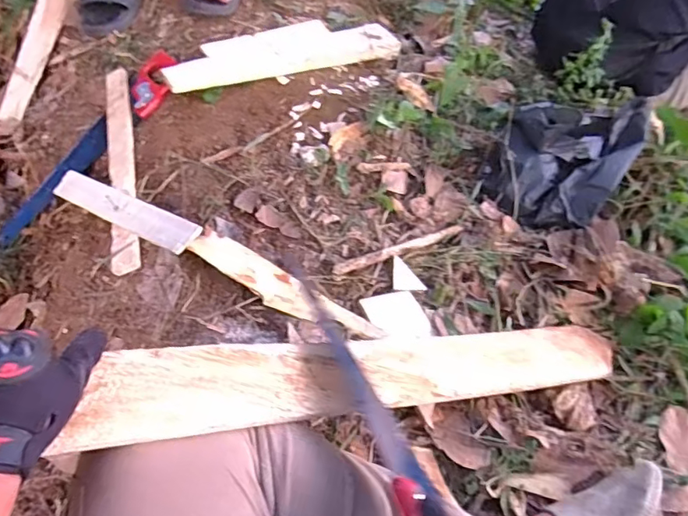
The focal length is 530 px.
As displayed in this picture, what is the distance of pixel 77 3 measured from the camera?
3.854ft

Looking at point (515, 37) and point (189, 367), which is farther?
point (515, 37)

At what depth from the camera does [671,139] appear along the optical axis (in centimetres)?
134.8

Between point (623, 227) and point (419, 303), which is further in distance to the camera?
point (623, 227)

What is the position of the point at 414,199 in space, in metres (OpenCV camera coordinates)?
(0.125, -0.106, 0.971)

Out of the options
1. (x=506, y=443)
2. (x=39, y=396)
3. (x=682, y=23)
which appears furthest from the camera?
(x=682, y=23)

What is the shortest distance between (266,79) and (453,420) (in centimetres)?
71.1

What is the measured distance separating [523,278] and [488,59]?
0.571 m

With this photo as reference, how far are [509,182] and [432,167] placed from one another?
5.51 inches

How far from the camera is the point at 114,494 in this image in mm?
423

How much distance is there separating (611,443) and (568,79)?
32.95 inches

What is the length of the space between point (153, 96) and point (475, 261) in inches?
26.17

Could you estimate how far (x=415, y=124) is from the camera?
41.78 inches

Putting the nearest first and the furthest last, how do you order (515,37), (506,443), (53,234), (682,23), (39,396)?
(39,396) < (506,443) < (53,234) < (682,23) < (515,37)

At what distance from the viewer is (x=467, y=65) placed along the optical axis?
102.0cm

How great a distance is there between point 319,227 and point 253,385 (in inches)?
15.49

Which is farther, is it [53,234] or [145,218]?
[53,234]

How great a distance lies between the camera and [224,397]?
1.667 feet

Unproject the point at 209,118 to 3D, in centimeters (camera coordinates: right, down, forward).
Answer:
(-24.7, -25.8, 96.6)

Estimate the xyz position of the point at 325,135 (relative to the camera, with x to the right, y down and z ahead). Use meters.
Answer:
(-0.035, -0.227, 0.983)

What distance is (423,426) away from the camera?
0.706 m

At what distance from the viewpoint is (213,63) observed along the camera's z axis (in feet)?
3.320

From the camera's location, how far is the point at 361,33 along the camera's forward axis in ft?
3.831
